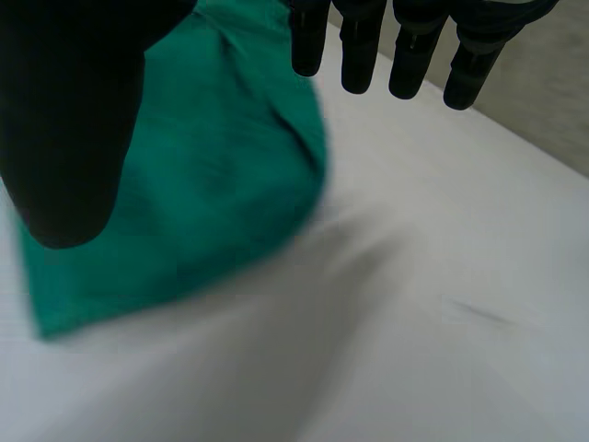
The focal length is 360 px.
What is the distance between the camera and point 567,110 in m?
0.570

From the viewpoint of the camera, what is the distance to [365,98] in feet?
1.526

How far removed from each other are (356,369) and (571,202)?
0.432 m

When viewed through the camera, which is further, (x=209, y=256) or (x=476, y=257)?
(x=476, y=257)

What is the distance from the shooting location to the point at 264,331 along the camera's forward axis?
0.580 feet

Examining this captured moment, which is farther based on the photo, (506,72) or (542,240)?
(506,72)

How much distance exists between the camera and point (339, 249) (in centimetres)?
23.4

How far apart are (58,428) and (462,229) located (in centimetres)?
29.2

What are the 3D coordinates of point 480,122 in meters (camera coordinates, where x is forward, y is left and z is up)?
(0.594, -0.313, 0.157)

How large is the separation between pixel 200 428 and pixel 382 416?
7.9cm

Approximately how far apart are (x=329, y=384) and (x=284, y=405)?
24 millimetres

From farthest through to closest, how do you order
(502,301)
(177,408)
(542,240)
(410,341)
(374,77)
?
(374,77) → (542,240) → (502,301) → (410,341) → (177,408)

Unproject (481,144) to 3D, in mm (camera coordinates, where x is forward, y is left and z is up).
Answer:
(499, -264, 102)

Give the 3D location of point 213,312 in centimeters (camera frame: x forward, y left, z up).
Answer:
(18.0, 3.9, -4.7)

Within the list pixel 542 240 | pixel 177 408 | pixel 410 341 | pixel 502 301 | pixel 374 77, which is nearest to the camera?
pixel 177 408

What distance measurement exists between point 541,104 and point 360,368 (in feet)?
2.033

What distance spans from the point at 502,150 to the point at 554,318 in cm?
32.9

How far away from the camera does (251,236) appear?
0.223 meters

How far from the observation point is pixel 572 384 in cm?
21.1

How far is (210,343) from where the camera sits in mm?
165

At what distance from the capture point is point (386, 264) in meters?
0.237

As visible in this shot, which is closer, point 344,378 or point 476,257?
point 344,378

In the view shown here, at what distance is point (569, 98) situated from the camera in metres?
0.565
